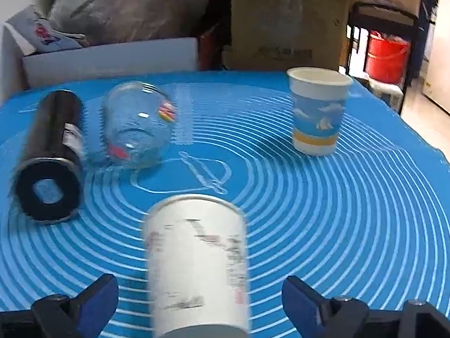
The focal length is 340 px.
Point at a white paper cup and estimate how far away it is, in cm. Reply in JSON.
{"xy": [194, 236], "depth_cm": 16.7}
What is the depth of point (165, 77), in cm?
58.3
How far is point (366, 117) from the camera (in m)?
0.450
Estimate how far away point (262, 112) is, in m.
0.457
